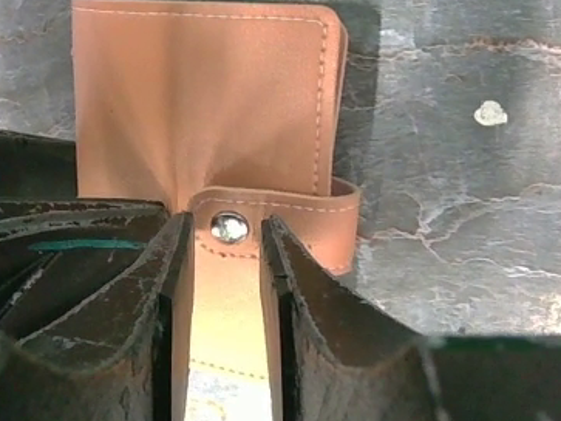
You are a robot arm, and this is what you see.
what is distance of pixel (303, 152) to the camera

146 millimeters

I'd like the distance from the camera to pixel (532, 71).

141 millimeters

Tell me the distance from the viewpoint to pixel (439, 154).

154 millimeters

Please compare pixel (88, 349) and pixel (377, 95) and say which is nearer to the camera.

pixel (88, 349)

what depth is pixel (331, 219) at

151 millimeters

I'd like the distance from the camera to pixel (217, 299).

165 millimeters

